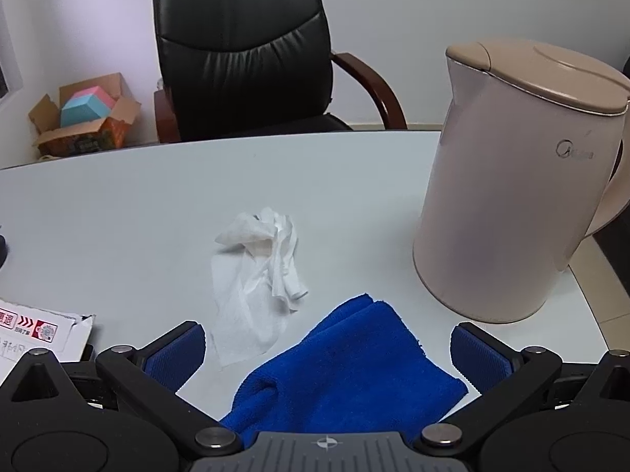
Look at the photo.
Which way in the image should the white tissue be dragged so it ends up nearer the beige kettle, left or right? right
Starting above the white tissue, does the gripper need to move left in the image to reach the beige kettle? no
